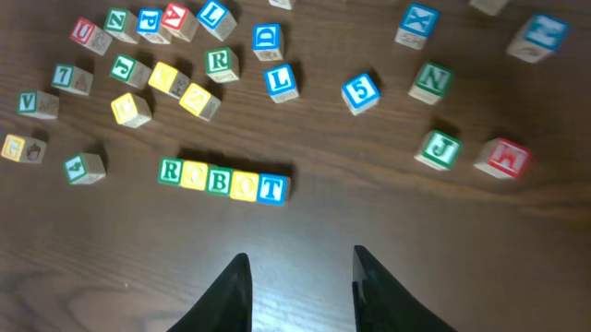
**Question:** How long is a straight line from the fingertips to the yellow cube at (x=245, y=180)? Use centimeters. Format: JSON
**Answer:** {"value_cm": 24.0}

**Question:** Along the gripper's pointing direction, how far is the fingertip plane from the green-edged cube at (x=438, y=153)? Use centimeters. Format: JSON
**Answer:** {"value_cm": 20.4}

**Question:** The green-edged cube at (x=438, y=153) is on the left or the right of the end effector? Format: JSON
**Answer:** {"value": "right"}

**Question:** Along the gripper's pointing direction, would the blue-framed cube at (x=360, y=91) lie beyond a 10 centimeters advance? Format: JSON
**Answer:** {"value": true}

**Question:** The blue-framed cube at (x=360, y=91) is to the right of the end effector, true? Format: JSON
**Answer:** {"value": true}

